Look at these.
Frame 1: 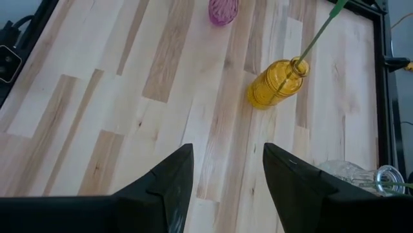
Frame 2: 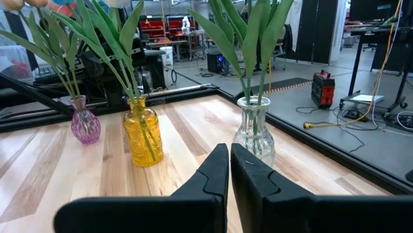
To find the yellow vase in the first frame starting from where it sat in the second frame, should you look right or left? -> Right.
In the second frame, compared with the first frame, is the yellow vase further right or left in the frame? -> Left.
